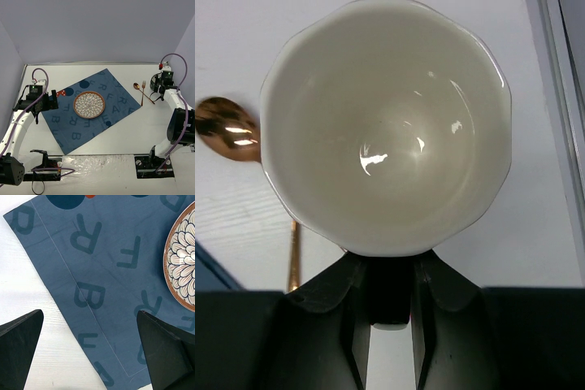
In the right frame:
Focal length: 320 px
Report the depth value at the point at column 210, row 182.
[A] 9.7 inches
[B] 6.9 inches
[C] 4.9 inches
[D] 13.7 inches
A
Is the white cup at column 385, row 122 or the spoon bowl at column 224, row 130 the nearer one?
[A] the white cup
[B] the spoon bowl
A
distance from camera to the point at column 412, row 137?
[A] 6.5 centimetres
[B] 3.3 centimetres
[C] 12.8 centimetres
C
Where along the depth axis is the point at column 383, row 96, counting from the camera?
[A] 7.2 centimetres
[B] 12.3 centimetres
B
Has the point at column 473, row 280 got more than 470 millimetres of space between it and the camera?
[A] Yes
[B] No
B
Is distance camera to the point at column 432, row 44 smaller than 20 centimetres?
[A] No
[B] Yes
B
